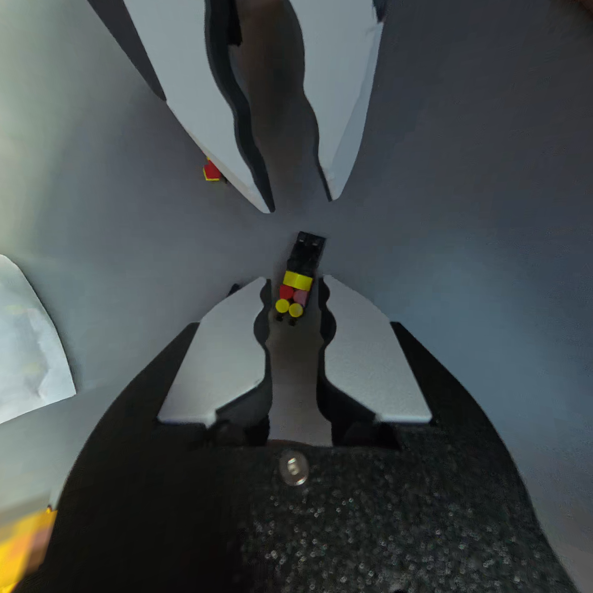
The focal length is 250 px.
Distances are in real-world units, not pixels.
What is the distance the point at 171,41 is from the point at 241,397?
11.2cm

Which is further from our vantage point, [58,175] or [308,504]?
[58,175]

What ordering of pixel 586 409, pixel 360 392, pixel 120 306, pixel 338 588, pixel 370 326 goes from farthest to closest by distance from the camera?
pixel 120 306 → pixel 586 409 → pixel 370 326 → pixel 360 392 → pixel 338 588

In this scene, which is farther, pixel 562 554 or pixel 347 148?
pixel 562 554

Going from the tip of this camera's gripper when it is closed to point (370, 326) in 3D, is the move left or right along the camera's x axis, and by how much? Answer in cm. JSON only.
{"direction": "right", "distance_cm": 2.8}

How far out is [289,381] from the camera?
0.15m

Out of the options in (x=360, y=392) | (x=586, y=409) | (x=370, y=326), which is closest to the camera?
(x=360, y=392)

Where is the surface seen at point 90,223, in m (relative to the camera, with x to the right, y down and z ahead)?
(-0.147, -0.052, 0.177)

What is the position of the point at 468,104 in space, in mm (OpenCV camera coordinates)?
(92, -102, 133)

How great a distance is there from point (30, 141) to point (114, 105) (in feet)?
0.25

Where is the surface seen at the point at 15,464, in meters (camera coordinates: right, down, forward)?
(-0.213, 0.128, 0.189)

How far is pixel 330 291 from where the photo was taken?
11.2 cm

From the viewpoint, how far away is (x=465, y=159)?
133 mm

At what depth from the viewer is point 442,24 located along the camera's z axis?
135mm

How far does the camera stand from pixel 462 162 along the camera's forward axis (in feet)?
0.44

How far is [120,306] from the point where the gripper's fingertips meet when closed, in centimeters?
12.6

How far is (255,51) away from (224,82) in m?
0.10

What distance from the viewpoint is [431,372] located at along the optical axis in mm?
74

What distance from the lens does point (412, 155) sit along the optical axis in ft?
0.45

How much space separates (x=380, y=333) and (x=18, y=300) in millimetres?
232

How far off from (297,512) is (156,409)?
43 millimetres

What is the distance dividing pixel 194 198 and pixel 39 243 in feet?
0.42

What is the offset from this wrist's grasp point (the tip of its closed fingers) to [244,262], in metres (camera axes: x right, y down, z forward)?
(-0.032, -0.012, 0.012)

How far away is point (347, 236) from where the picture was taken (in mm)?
145

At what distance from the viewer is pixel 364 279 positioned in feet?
0.47

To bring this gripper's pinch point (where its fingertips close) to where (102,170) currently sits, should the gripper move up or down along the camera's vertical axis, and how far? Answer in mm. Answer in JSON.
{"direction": "up", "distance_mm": 80}
